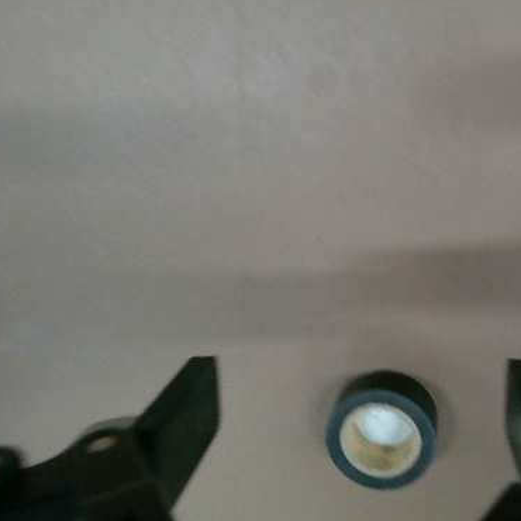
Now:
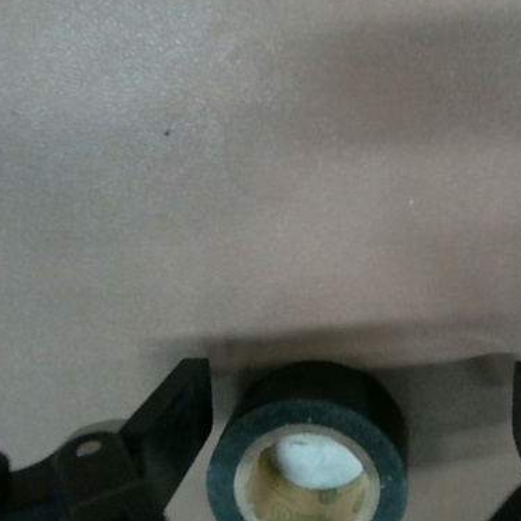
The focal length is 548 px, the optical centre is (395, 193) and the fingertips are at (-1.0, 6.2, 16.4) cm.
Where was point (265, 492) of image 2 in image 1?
[356, 446]
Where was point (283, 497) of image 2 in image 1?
[365, 451]
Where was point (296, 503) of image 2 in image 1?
[372, 456]
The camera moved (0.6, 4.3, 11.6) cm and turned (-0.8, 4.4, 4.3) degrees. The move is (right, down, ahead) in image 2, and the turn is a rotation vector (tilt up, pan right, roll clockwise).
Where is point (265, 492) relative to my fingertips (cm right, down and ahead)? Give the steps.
Same point in image 1: (356, 446)
Lens distortion: small
Corrected for the turn = (356, 446) rotated by (0.8, -4.4, -4.3) degrees = (333, 442)
Shift in x = 333 - 265 = 68 px
Pixels from centre = 333 - 395 = -62 px
Depth = (focal length * move right - pixels from centre * move ahead) / shift = (548 * 0.6 - (-62) * 11.6) / 68 = (328.8 - (-719.2)) / 68 = 1048 / 68 = 15.4 cm
Right of the camera = (x - centre x) * depth / focal length = (265 - 395) * 15.4 / 548 = -3.7 cm
Down from the camera = (y - centre y) * depth / focal length = (492 - 193) * 15.4 / 548 = 8.4 cm
Offset = (right, down, depth) - fingertips = (-3.7, 8.4, 15.4) - (-1.0, 6.2, 16.4) = (-2.7, 2.2, -1.0) cm
Between the fingers? no
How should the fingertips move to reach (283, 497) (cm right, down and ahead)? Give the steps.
Same point in image 1: (365, 451)
Lens distortion: small
Corrected for the turn = (365, 451) rotated by (0.8, -4.4, -4.3) degrees = (342, 446)
Shift in x = 342 - 283 = 59 px
Pixels from centre = 342 - 395 = -53 px
Depth = (focal length * move right - pixels from centre * move ahead) / shift = (548 * 0.6 - (-53) * 11.6) / 59 = (328.8 - (-614.8)) / 59 = 943.6 / 59 = 16.0 cm
Right of the camera = (x - centre x) * depth / focal length = (283 - 395) * 16.0 / 548 = -3.3 cm
Down from the camera = (y - centre y) * depth / focal length = (497 - 193) * 16.0 / 548 = 8.9 cm
Offset = (right, down, depth) - fingertips = (-3.3, 8.9, 16.0) - (-1.0, 6.2, 16.4) = (-2.3, 2.7, -0.4) cm
Between the fingers? no
